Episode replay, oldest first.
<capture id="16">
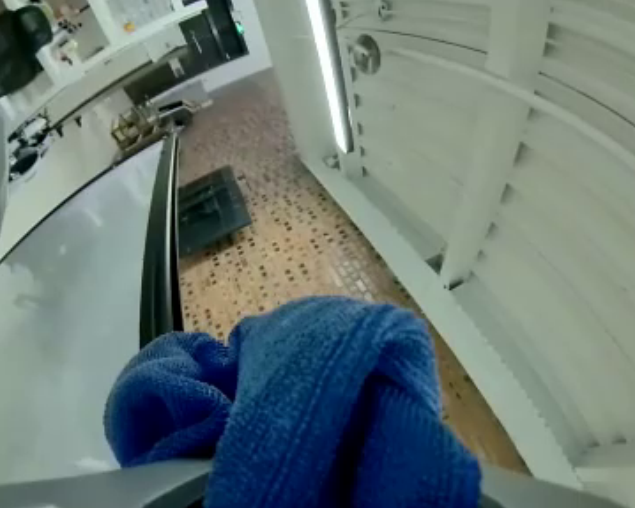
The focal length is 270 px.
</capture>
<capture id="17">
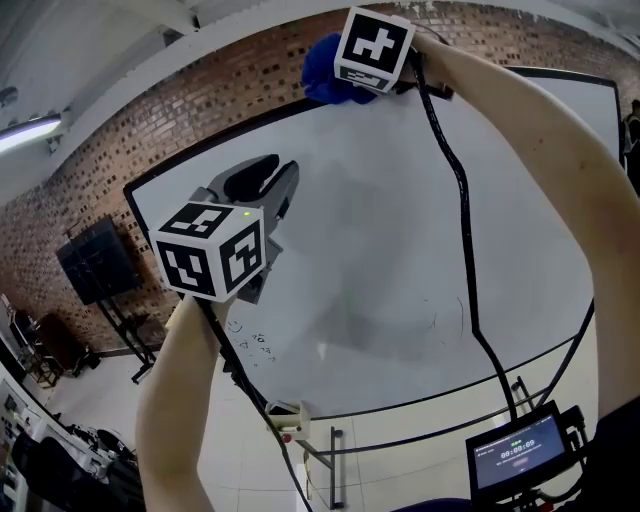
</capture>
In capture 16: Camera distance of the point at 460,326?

1.51 m

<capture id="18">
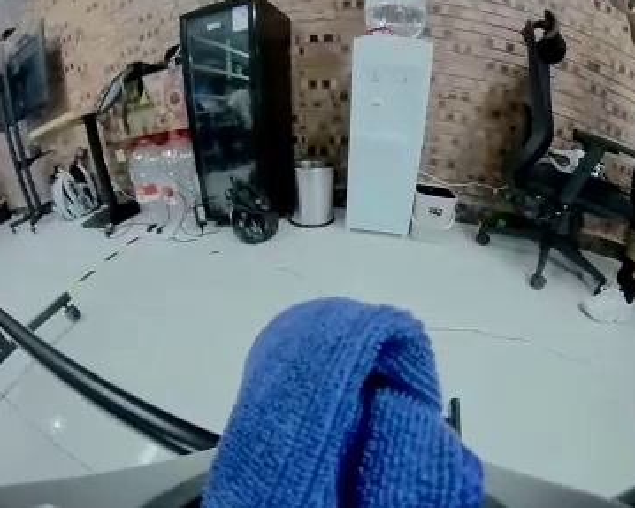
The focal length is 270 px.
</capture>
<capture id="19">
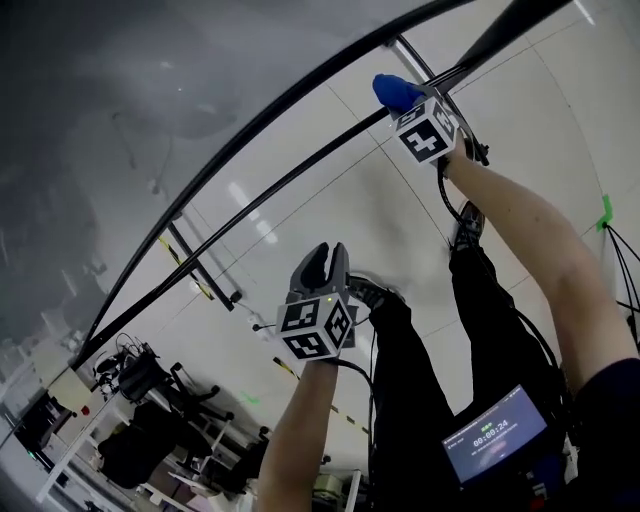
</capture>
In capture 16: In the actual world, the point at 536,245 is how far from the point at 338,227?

1.48 m

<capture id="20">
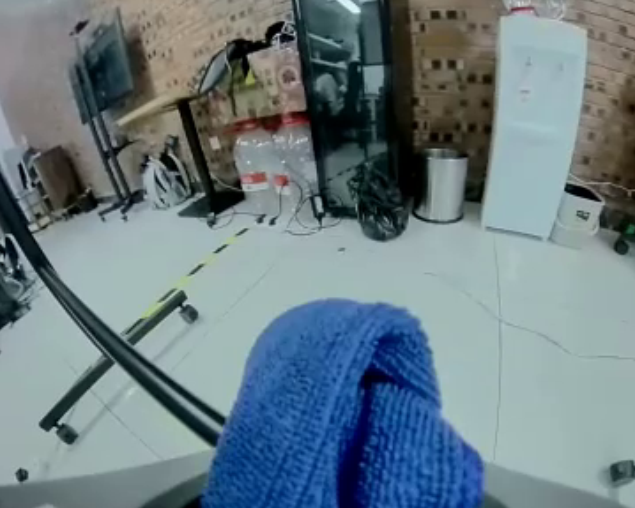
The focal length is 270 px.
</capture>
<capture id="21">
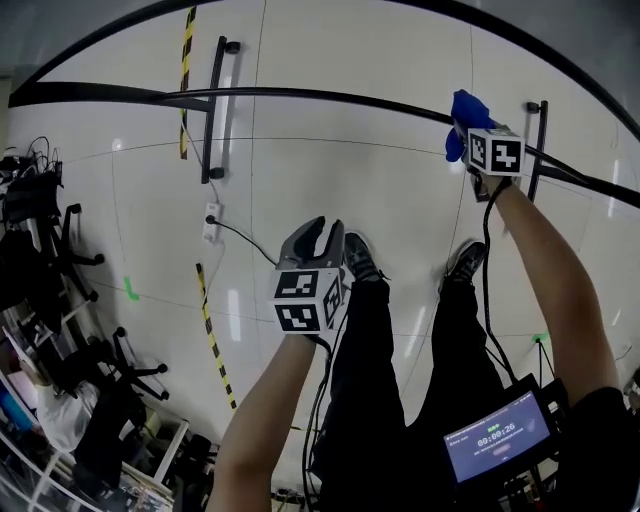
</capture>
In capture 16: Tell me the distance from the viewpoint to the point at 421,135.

1.71 m

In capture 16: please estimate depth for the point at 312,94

2.58 m

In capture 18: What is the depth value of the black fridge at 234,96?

1.09 m

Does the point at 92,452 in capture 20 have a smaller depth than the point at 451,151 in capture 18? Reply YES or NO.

YES

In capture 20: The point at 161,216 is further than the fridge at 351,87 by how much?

0.92 m

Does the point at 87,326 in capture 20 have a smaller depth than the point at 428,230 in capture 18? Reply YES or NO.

YES

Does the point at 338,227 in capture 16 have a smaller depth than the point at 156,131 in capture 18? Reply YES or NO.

NO

